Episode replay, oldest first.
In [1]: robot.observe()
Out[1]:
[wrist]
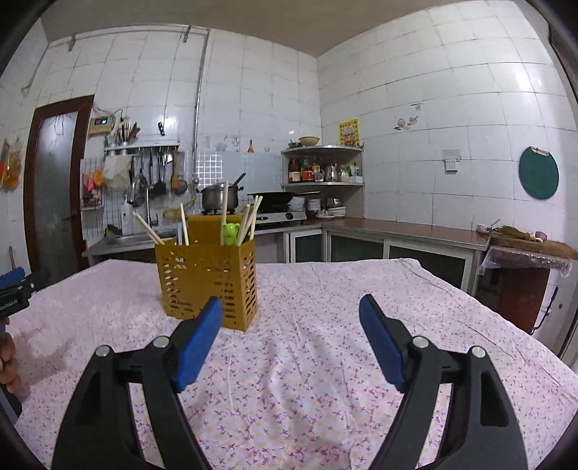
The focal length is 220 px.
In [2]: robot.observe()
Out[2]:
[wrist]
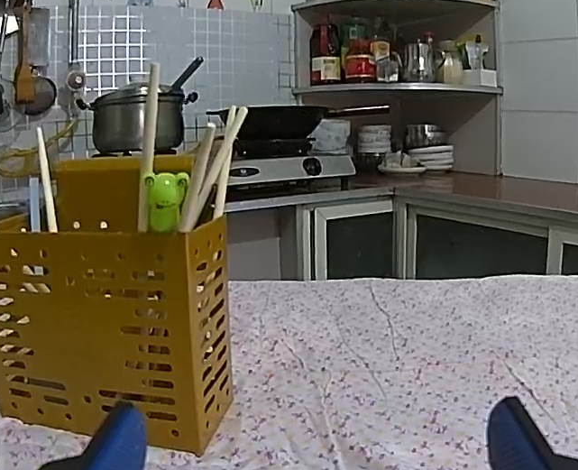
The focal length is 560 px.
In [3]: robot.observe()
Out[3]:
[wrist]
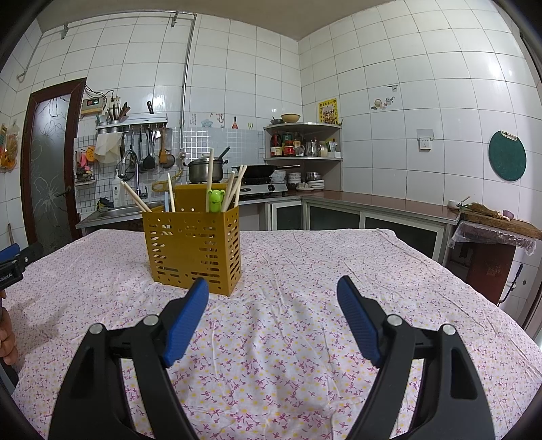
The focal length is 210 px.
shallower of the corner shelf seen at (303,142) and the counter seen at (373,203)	The counter.
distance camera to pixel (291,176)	2019 mm.
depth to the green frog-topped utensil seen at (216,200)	270 mm.
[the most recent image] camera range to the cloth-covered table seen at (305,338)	207 mm.
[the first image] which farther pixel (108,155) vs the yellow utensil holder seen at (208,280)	Pixel (108,155).
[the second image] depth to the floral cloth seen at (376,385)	374 mm.
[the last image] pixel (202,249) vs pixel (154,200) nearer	Pixel (202,249).
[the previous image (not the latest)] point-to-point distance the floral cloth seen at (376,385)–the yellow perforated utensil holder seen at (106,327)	188 mm.
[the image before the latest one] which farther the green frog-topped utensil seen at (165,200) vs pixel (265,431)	Pixel (265,431).
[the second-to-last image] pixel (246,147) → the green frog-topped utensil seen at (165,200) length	1299 mm.
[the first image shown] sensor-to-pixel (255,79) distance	1698 mm.
